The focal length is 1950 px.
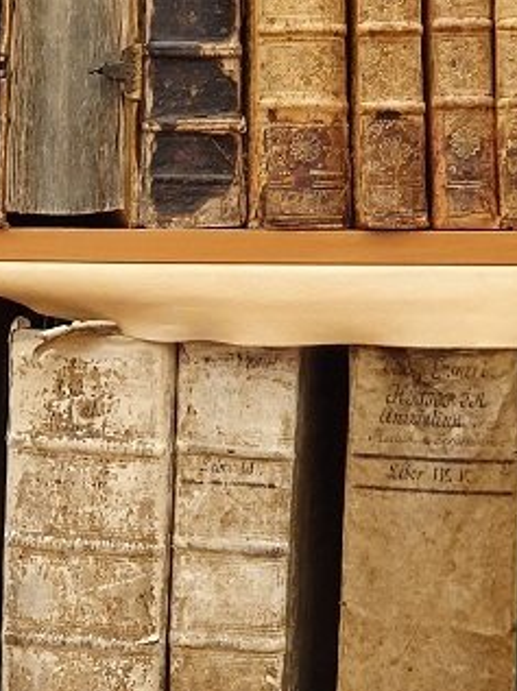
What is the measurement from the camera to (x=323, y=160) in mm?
1173

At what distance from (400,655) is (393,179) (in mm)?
284

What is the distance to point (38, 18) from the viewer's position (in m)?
1.17

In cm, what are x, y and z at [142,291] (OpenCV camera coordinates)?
(-7, -3, 116)

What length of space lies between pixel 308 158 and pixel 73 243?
5.9 inches

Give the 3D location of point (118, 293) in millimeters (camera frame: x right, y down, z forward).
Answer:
(-84, -31, 1165)

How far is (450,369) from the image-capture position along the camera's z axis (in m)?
1.17

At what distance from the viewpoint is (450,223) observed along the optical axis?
1171 mm

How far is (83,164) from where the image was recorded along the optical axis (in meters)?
1.18

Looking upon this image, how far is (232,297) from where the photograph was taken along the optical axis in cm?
117

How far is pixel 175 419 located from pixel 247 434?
45 millimetres

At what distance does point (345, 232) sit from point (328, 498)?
23 cm

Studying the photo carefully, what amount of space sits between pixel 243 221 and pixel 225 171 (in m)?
0.03

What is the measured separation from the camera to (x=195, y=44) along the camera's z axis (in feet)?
3.84

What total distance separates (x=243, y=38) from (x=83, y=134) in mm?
113

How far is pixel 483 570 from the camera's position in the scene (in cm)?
117

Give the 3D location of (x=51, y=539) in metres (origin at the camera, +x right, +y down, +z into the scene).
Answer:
(-0.13, 0.12, 1.18)

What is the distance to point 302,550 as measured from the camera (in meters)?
1.22
